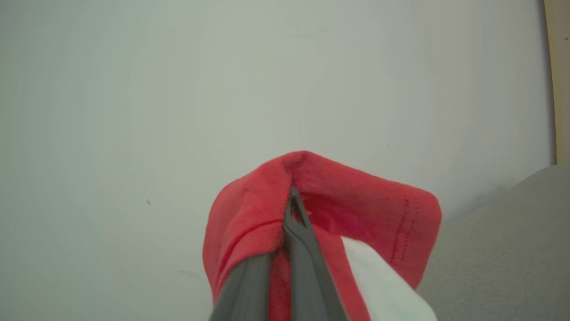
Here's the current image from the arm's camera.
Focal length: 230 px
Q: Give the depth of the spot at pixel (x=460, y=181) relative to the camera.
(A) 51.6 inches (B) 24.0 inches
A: (B) 24.0 inches
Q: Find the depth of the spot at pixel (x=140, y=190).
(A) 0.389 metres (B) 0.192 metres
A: (A) 0.389 metres
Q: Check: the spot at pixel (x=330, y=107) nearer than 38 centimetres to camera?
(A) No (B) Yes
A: (A) No
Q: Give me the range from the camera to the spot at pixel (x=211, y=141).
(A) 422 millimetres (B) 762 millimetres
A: (A) 422 millimetres
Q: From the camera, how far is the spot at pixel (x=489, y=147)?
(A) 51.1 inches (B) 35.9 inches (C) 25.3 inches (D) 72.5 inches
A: (C) 25.3 inches
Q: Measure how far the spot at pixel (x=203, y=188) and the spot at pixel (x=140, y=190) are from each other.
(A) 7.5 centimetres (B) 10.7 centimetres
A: (B) 10.7 centimetres
